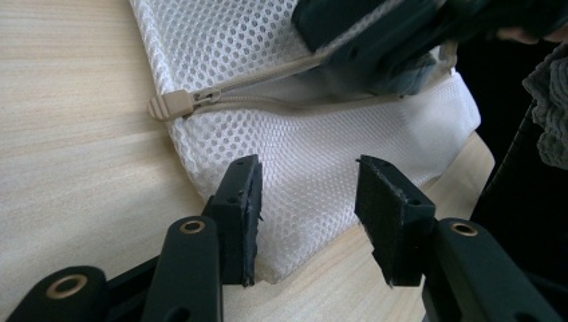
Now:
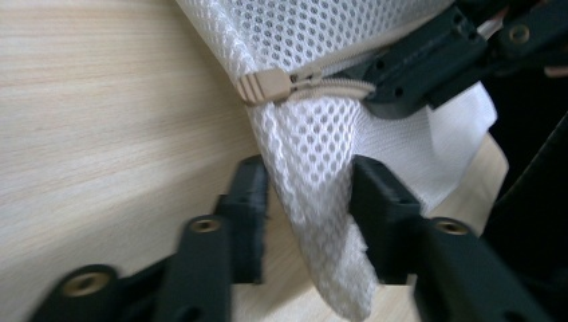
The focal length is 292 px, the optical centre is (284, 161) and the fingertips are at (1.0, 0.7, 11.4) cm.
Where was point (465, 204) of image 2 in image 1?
[450, 193]
